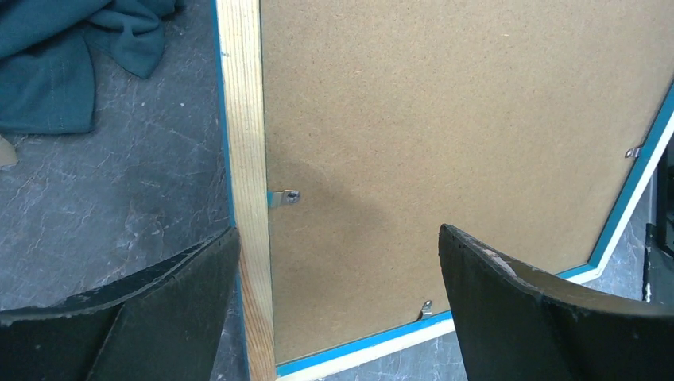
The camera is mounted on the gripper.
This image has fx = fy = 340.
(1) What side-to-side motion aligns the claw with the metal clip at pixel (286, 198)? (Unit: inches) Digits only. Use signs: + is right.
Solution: -1.0
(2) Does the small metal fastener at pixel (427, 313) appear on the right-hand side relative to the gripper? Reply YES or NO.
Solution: YES.
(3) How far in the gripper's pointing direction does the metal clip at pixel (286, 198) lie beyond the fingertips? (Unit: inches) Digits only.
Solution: 0.9
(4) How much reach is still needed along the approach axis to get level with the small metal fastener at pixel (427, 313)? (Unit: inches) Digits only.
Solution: 0.4
